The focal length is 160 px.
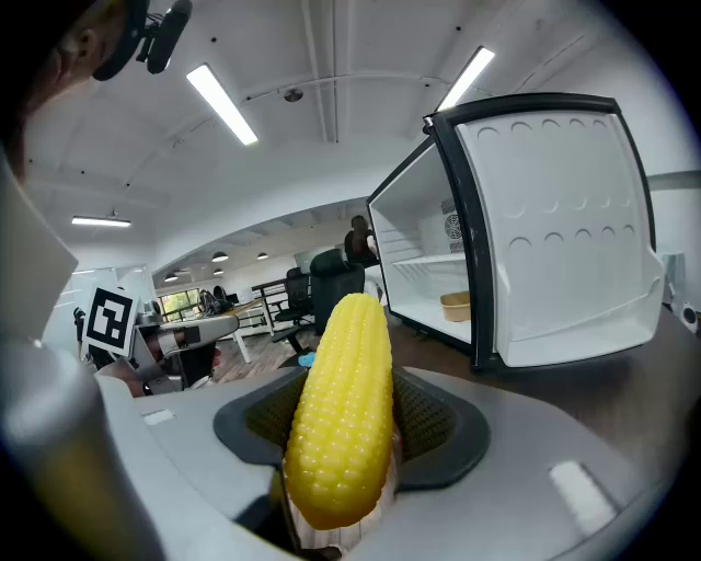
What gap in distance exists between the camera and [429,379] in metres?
0.078

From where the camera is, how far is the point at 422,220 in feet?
2.077

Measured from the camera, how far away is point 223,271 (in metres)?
4.419

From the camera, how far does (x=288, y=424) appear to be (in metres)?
0.074

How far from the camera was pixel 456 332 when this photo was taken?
34.9 cm

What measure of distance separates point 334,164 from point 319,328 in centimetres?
294.4

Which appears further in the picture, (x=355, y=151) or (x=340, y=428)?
(x=355, y=151)

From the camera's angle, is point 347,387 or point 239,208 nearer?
point 347,387

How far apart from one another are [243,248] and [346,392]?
545.5 cm

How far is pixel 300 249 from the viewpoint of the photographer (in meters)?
4.594

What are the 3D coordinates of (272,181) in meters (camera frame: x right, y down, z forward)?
(-1.468, -1.878, 2.647)

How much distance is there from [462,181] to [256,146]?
3.890 metres

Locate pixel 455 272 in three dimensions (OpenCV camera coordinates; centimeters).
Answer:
(37.4, -3.4, 53.7)

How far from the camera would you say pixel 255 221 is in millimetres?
2737

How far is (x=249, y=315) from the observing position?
3.178m

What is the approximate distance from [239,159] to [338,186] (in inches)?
83.43

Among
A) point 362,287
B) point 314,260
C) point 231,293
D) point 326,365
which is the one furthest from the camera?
point 231,293
